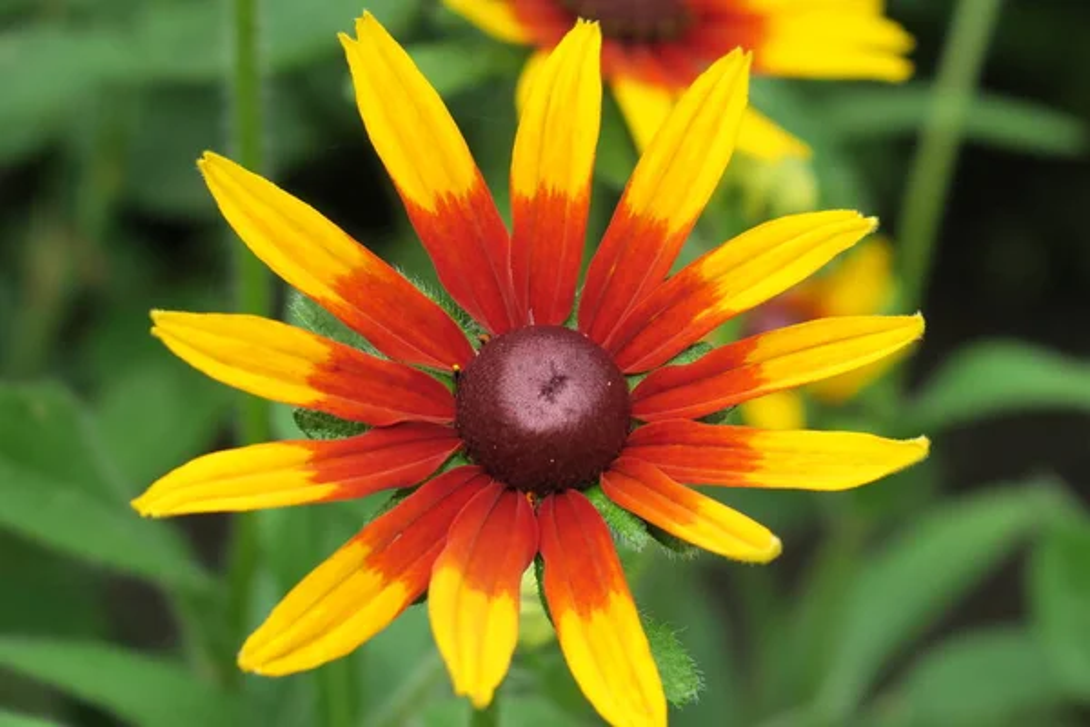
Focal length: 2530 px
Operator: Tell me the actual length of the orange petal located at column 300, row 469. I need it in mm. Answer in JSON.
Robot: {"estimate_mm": 31}
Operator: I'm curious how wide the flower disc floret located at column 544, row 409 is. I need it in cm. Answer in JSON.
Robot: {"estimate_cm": 1.7}
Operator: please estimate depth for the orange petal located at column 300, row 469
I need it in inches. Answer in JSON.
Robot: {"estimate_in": 9.4}
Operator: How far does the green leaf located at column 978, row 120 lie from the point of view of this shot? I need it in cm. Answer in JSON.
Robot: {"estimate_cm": 43.6}
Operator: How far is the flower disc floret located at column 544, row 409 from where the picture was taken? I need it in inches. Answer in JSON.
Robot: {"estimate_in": 9.9}
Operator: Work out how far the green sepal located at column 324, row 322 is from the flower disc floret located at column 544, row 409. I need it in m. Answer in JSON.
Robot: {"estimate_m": 0.025}
